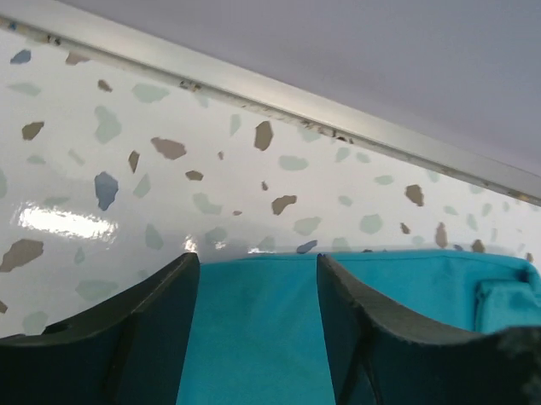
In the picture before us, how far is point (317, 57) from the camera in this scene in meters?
0.206

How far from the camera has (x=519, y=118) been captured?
229 millimetres

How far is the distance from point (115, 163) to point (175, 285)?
11.4 centimetres

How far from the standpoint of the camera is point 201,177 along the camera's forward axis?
8.21 inches

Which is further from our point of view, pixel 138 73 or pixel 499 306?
pixel 499 306

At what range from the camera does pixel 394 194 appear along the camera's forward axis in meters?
0.251

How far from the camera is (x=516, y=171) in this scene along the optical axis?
295 mm

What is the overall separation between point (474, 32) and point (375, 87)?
0.066 m

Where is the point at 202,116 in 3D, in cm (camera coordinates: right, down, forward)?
(-4.3, -5.5, 21.2)

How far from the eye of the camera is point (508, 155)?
282 mm

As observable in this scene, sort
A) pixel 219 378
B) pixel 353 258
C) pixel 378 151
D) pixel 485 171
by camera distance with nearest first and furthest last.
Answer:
pixel 219 378
pixel 353 258
pixel 378 151
pixel 485 171

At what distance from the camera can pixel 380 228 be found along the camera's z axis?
24.5 cm

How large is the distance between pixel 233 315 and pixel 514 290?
0.736 ft

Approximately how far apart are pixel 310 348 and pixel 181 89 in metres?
0.187

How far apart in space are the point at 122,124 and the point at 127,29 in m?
0.060

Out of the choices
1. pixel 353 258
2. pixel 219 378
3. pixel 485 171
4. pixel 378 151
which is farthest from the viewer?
pixel 485 171

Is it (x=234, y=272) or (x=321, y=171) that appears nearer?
(x=234, y=272)

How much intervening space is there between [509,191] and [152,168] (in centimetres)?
30.3

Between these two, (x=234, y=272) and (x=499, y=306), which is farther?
(x=499, y=306)

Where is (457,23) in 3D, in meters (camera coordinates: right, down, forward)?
(0.095, -0.091, 0.166)

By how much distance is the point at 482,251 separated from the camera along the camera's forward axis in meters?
0.274

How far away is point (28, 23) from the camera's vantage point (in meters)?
0.188

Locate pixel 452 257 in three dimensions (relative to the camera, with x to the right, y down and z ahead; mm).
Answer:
(143, 43, 257)
